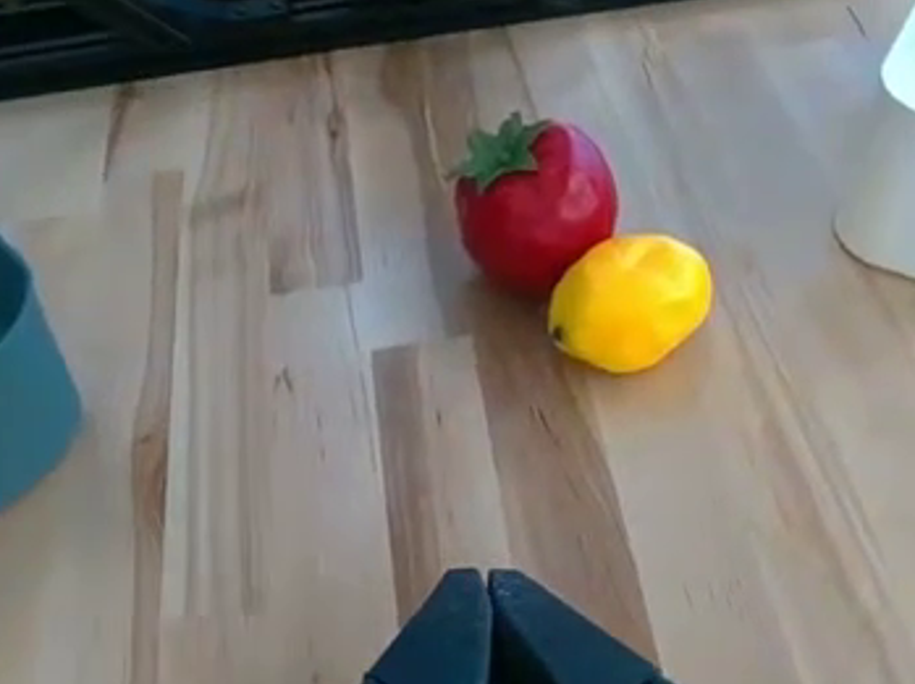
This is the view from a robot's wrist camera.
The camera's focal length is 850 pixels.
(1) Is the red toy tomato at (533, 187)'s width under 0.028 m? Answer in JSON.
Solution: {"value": false}
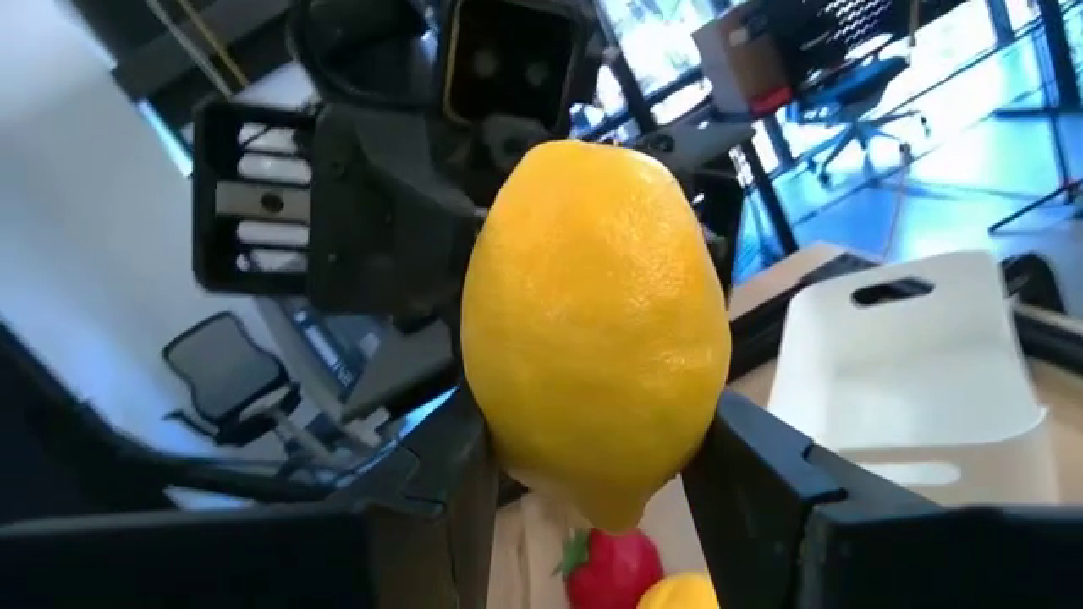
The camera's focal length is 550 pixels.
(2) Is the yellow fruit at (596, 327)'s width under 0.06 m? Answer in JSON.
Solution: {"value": true}
